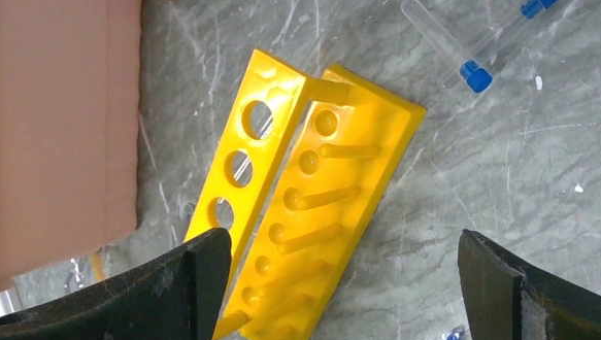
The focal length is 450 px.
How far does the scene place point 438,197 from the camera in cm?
29.2

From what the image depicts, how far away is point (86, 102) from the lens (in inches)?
15.25

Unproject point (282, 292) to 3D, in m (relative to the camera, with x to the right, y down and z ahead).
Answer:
(-0.013, 0.095, 0.350)

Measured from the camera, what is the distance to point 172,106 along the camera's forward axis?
425mm

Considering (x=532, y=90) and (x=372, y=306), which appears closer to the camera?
(x=532, y=90)

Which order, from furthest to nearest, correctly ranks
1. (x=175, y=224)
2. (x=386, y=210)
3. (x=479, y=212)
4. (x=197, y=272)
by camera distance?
(x=175, y=224)
(x=386, y=210)
(x=479, y=212)
(x=197, y=272)

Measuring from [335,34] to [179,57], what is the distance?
0.158 meters

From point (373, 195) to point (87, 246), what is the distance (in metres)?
0.260

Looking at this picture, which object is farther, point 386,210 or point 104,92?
point 104,92

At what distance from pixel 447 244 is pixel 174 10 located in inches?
12.10

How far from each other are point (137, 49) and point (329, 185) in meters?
0.233

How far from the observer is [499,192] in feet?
0.885

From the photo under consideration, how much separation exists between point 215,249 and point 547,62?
22.2 centimetres

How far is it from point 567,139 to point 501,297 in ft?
0.634

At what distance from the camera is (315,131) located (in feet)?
1.069

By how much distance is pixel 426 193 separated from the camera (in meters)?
0.297

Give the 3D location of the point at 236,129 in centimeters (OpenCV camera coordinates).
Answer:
(-3.5, -2.3, 26.4)

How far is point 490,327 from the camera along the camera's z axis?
10.6 cm

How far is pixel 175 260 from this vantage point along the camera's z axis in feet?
0.380

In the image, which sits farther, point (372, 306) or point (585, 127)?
point (372, 306)

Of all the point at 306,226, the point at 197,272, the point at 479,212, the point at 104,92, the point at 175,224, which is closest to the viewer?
the point at 197,272

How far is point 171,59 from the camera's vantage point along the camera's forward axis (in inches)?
16.58

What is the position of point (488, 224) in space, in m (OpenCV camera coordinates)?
(0.121, 0.035, 0.275)
